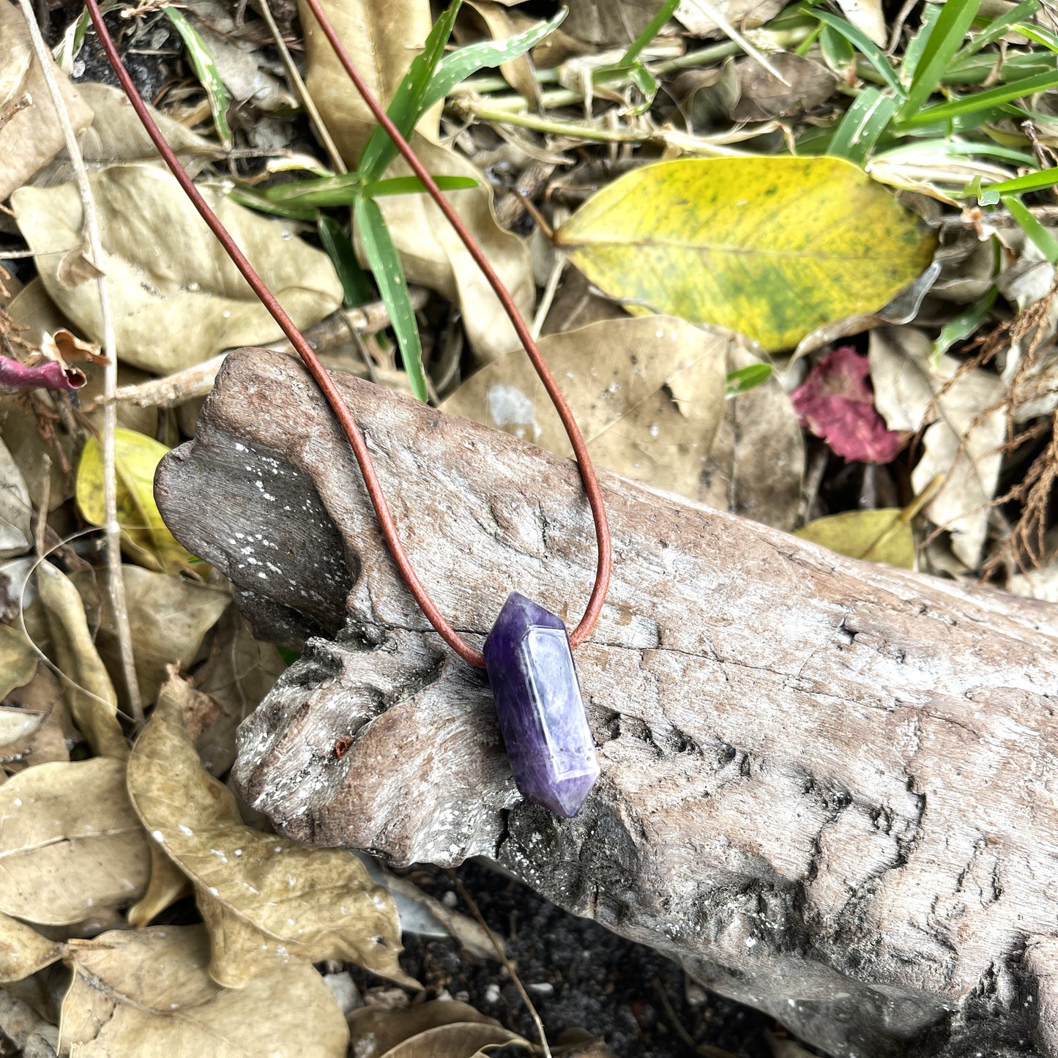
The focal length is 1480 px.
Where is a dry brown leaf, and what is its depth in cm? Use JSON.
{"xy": [173, 266], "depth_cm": 26.4}
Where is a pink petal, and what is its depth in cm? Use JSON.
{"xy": [846, 408], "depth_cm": 30.2}
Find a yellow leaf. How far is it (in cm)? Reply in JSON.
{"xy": [749, 244], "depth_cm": 28.4}
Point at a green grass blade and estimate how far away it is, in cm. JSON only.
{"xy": [351, 190], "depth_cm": 27.4}
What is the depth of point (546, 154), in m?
0.294
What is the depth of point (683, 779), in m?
0.230
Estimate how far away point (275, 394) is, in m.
0.232
